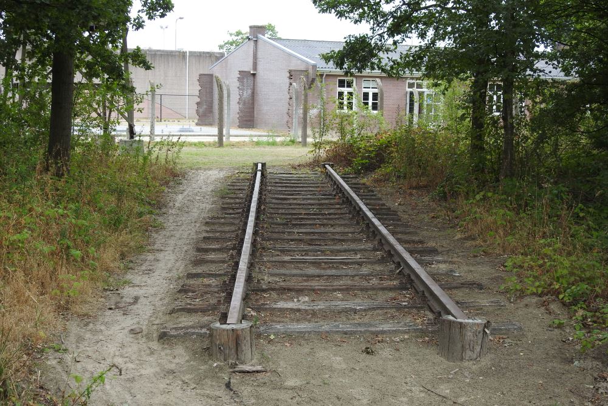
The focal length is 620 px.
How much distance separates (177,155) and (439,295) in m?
11.2

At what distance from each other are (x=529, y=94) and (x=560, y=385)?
5.69m

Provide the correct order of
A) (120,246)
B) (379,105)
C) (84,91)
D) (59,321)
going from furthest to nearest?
(379,105) → (84,91) → (120,246) → (59,321)

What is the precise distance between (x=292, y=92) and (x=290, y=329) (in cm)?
3274

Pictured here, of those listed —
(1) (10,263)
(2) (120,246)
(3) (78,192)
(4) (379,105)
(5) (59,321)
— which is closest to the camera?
(5) (59,321)

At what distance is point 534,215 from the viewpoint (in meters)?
7.89

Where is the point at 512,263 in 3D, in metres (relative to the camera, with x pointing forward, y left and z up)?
(6.79, -2.29, -0.67)

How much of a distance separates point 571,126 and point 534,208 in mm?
1261

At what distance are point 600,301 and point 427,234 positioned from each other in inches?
136

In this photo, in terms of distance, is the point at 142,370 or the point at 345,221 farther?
the point at 345,221

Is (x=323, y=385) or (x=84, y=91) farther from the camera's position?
(x=84, y=91)

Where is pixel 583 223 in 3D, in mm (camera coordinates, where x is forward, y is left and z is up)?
(7645, -3453, -256)

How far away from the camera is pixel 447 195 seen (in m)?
10.6

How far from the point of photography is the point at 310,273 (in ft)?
20.6

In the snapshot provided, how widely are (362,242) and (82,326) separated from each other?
3860mm

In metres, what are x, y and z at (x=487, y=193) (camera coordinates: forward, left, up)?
(9.43, -2.79, 0.14)

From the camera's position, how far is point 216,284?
19.3 feet

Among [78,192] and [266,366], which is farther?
[78,192]

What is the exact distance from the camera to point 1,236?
20.1 ft

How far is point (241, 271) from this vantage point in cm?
576

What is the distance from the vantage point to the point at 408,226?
883cm

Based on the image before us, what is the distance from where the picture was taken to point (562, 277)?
5855 mm

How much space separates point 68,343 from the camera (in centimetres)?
457
